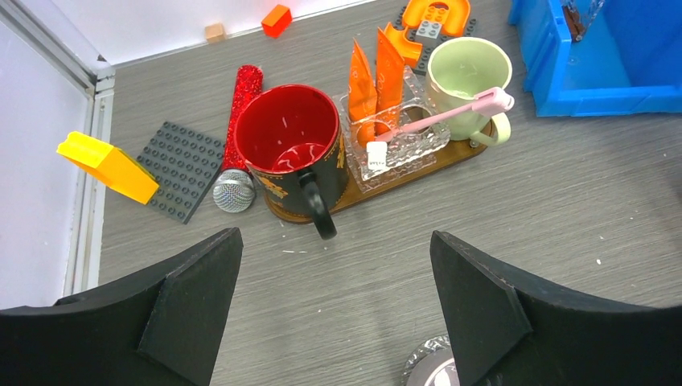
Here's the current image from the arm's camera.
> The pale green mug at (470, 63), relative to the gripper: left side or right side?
With respect to the fingers, the pale green mug at (470, 63) is located on the right.
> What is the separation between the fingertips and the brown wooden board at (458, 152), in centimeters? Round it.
Measured at the fingertips, my distance to the brown wooden board at (458, 152) is 32cm.
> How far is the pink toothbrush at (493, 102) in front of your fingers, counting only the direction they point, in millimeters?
In the pointing direction, the distance still to close between the jaws and the pink toothbrush at (493, 102) is 155mm.
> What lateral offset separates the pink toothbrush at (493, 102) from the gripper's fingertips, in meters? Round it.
The side-to-side move that centers the gripper on the pink toothbrush at (493, 102) is 0.13m to the right.
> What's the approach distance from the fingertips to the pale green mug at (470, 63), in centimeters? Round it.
Looking down the gripper's axis, the fingertips are behind the pale green mug at (470, 63) by 30cm.
